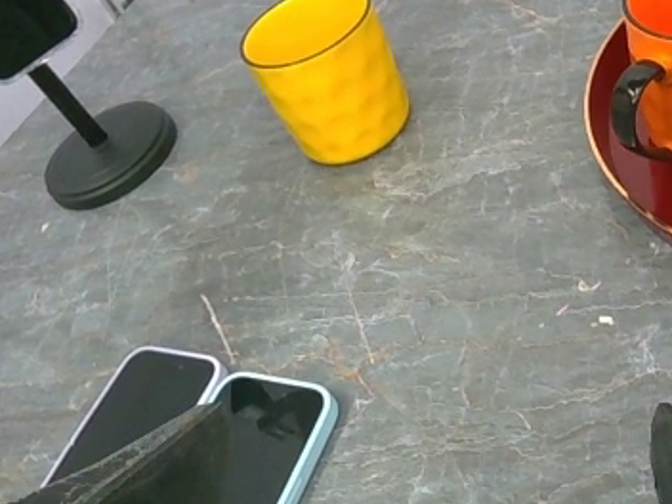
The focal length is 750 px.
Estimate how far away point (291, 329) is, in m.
0.429
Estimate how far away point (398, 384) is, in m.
0.382
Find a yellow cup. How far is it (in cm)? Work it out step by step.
Position in the image: (319, 54)
Opposite edges: (271, 104), (387, 46)
Size in the image = √((387 - 271)² + (104 - 46)²) = 130 px
Actual size ≈ 8.1 cm
Depth = focal length × actual size / size in the image = 750 × 8.1 / 130 = 46.7 cm
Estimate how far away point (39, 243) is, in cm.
56.8
